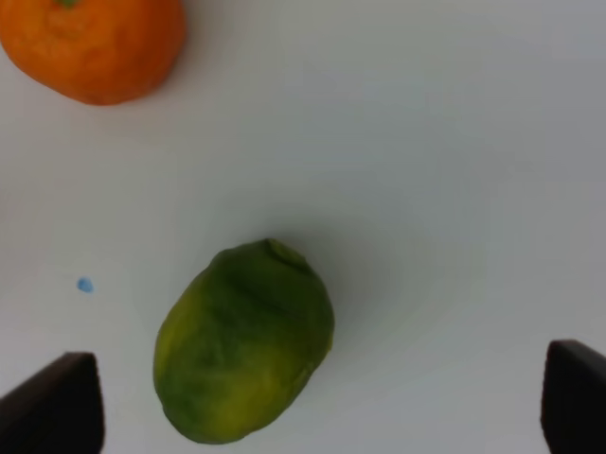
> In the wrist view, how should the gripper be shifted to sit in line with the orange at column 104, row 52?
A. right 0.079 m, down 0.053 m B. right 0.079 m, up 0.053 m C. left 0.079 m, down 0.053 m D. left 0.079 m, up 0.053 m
D
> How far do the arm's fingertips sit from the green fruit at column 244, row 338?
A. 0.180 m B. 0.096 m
B
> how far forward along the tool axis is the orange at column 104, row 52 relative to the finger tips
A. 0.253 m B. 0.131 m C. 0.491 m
B
